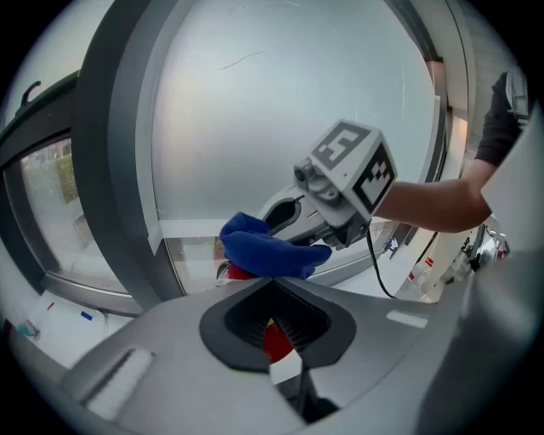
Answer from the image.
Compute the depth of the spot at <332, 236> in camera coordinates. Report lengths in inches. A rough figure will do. Looks like 6 in.
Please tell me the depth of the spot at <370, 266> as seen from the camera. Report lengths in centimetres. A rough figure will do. It's about 82 cm away.
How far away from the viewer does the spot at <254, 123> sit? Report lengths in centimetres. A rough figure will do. The depth is 22 cm.
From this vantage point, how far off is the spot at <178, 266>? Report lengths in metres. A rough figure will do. Its depth is about 0.36 m.
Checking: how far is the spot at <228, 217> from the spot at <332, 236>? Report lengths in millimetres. Roughly 231 mm in a straight line.
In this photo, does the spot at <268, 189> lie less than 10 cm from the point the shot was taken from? No
